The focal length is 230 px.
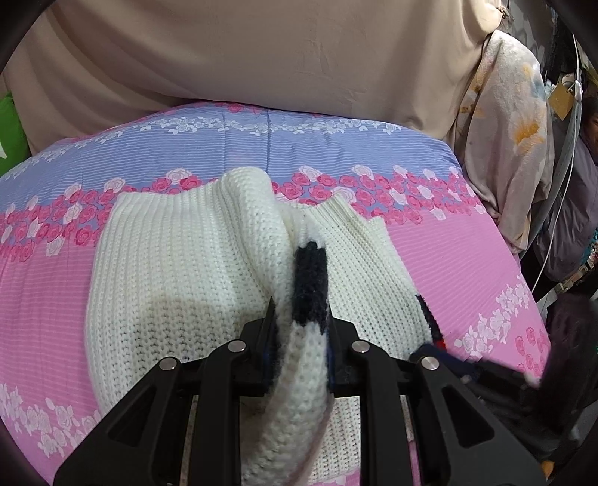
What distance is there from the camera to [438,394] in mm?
49

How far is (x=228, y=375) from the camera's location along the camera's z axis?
0.204 ft

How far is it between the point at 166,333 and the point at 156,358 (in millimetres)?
20

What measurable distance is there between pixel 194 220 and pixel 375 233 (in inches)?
7.03

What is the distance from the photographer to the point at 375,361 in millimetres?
69

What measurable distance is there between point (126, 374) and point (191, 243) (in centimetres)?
11.4

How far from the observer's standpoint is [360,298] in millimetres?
178

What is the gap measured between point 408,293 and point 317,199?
0.166 metres

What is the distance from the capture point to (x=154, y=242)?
0.540 feet

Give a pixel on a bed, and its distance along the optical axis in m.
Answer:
(467,262), 0.289 m

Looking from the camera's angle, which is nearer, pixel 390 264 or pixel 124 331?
pixel 124 331

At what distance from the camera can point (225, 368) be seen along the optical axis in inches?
2.56

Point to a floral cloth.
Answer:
(512,131)

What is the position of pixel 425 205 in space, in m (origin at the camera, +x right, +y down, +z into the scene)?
(0.222, -0.065, 0.352)

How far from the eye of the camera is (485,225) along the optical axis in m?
0.371

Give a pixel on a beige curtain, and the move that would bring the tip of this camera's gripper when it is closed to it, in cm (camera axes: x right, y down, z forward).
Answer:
(262, 56), offset (-6.7, -38.3, 18.9)

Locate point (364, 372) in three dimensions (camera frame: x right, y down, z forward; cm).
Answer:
(2.3, 4.4, 6.7)

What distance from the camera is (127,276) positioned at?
0.140m

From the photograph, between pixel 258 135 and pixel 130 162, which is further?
pixel 258 135

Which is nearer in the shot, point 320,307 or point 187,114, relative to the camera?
point 320,307
